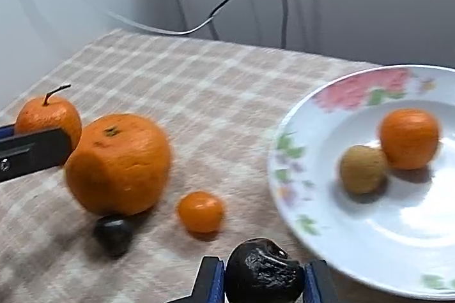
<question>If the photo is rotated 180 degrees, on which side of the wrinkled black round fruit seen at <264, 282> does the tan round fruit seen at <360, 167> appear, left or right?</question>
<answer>left</answer>
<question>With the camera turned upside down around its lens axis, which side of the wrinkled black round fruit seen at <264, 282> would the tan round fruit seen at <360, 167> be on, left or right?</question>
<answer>left</answer>
